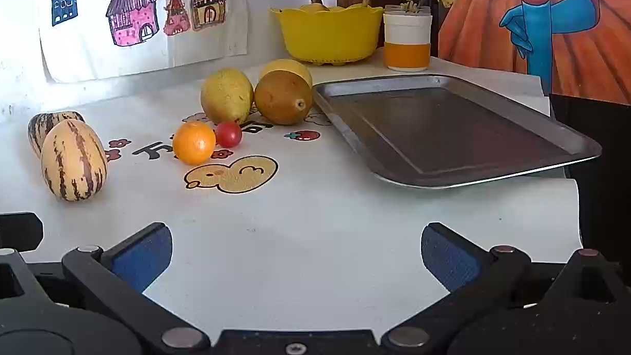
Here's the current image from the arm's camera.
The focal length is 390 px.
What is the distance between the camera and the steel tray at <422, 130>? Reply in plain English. 340 millimeters or so.
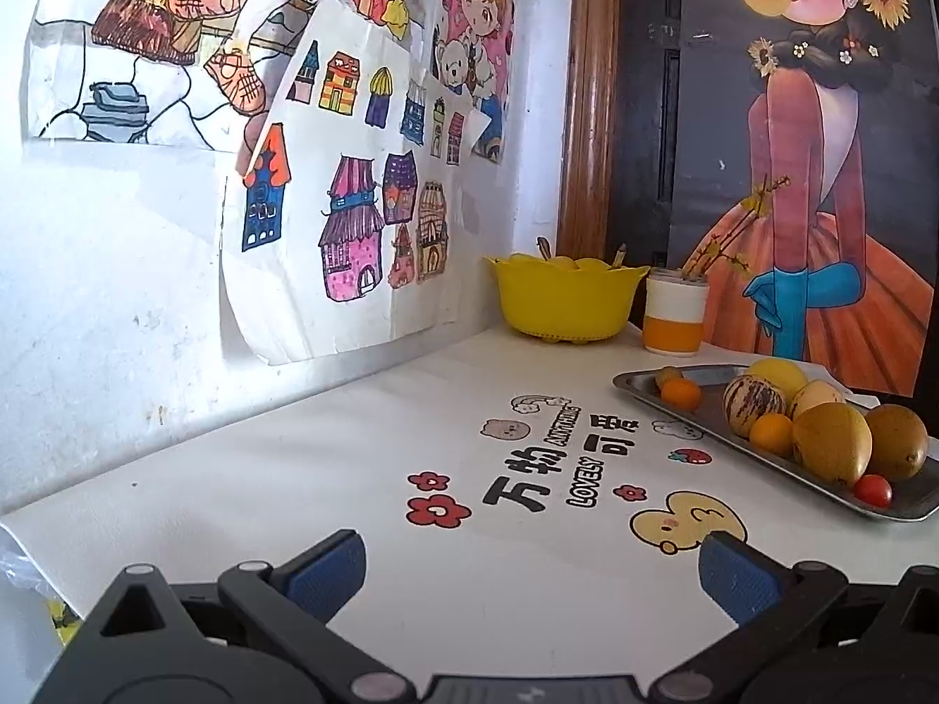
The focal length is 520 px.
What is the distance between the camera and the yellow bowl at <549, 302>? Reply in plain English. 608 millimeters or so.
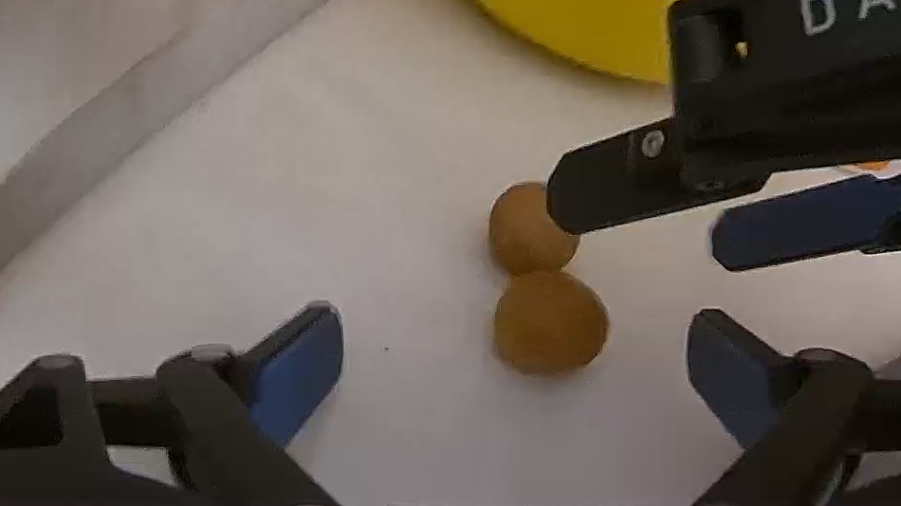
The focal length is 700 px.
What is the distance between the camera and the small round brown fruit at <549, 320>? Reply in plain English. 165 millimeters or so.
